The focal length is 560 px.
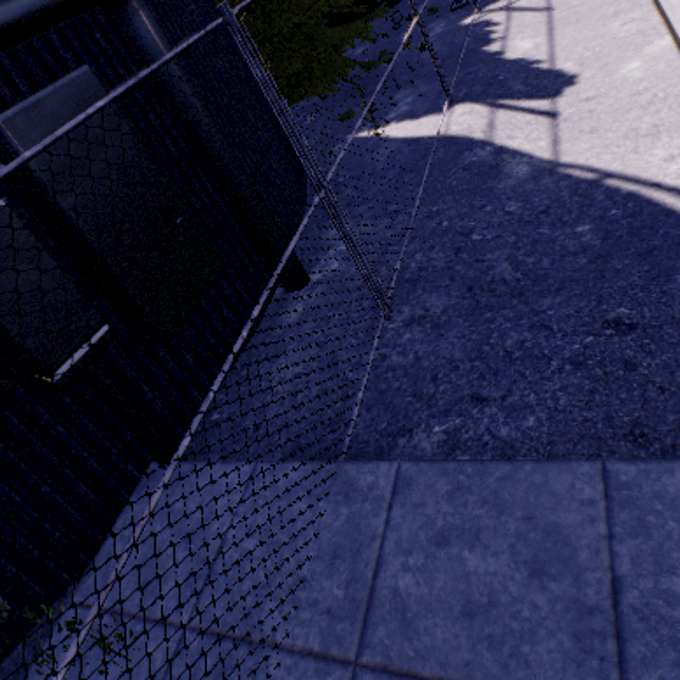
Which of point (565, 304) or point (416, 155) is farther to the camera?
point (416, 155)

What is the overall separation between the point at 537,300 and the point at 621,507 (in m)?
2.20

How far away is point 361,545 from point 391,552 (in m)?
0.21

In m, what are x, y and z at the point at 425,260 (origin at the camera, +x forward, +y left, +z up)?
(6.01, -0.88, 0.89)

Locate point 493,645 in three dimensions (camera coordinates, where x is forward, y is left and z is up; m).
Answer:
(3.08, -0.72, -1.45)

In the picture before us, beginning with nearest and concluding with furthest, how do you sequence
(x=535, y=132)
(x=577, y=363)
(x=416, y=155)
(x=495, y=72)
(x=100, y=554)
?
(x=577, y=363)
(x=100, y=554)
(x=535, y=132)
(x=416, y=155)
(x=495, y=72)

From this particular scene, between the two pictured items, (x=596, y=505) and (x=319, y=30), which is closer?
(x=596, y=505)

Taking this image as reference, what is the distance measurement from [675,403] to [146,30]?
529 cm

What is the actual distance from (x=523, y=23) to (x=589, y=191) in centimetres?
695

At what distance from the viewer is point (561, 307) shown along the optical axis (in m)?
4.84

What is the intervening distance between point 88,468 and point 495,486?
3.29 metres

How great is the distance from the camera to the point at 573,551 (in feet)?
10.6

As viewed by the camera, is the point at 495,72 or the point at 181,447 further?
the point at 495,72

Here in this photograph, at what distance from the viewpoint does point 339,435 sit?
4737 mm

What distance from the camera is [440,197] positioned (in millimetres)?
6858

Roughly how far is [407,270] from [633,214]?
2217 mm

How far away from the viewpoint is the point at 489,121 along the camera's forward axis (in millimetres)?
8049

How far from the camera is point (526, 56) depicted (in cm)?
962

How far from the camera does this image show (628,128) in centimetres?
674

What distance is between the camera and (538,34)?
10.3 meters

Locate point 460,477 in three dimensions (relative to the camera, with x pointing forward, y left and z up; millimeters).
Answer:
(3814, -735, -828)

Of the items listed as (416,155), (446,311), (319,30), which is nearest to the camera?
(446,311)

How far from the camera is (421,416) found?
4513mm
